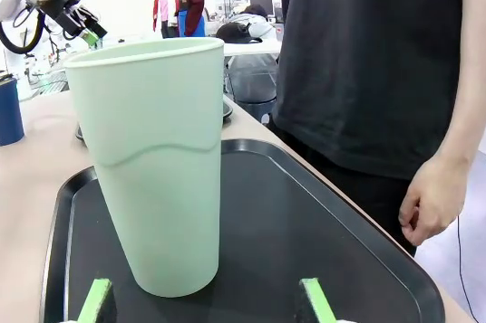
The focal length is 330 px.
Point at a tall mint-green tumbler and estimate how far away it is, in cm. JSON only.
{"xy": [161, 156], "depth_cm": 16.0}
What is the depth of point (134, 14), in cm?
388.5
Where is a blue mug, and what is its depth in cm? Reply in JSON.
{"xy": [3, 110], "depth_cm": 50.3}
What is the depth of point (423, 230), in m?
0.301
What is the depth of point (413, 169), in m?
0.369
